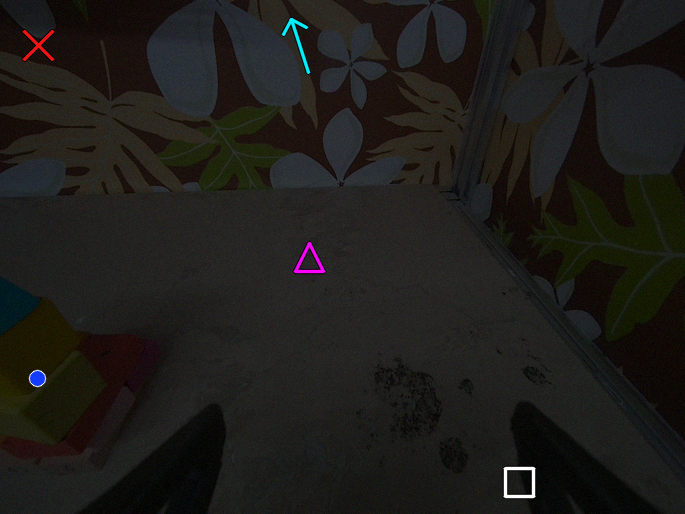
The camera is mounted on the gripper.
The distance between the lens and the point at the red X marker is 36.5 cm.
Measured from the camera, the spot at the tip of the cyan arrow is 37.1 cm away.
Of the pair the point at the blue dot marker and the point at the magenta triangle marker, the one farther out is the point at the magenta triangle marker.
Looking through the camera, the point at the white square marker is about 16.6 cm away.
